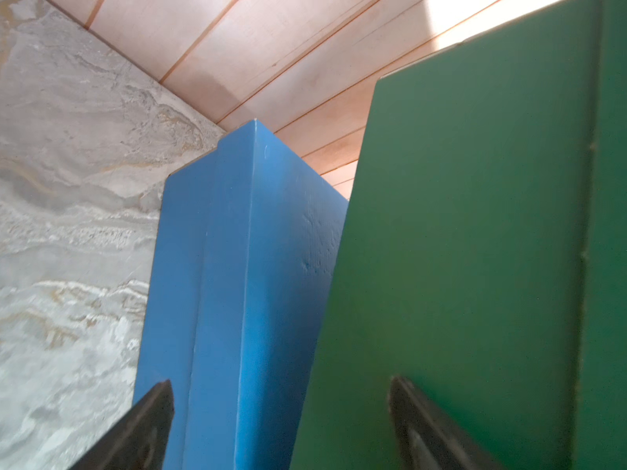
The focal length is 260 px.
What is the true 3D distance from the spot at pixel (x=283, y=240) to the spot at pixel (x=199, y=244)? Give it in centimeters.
6.0cm
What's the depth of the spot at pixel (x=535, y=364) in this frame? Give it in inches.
3.2in
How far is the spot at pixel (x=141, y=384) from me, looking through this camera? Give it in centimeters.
18.1cm
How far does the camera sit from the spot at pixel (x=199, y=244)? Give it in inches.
7.1in
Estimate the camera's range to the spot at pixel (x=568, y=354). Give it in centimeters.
7.8cm
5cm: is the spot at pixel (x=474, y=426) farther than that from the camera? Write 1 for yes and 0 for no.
1
